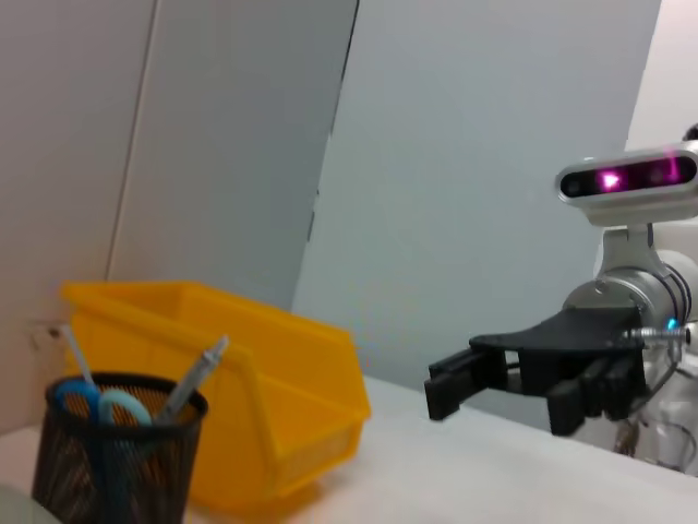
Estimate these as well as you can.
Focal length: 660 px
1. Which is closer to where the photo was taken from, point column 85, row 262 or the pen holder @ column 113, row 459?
Should be the pen holder @ column 113, row 459.
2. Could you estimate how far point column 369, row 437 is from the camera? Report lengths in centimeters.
It's about 66.6 cm away.
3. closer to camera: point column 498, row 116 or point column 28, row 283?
Point column 28, row 283 is the nearer one.
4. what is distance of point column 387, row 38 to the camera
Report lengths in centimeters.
90.1 cm or so.
